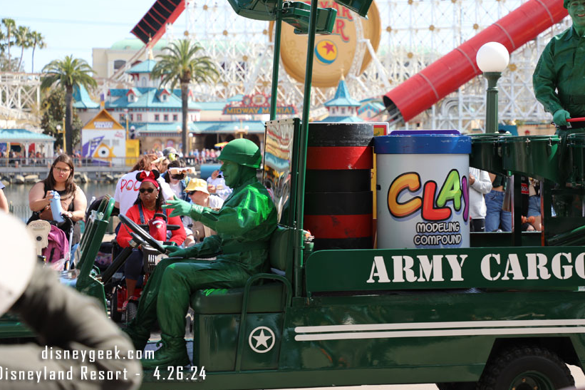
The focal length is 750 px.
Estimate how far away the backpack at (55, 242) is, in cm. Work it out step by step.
Edges: (52, 224), (52, 264)
True size ≈ 31.4 cm
Apparent size = 264 - 224 = 40 px
Distance = focal length * true size / apparent size = 750 * 31.4 / 40 = 588.8 cm
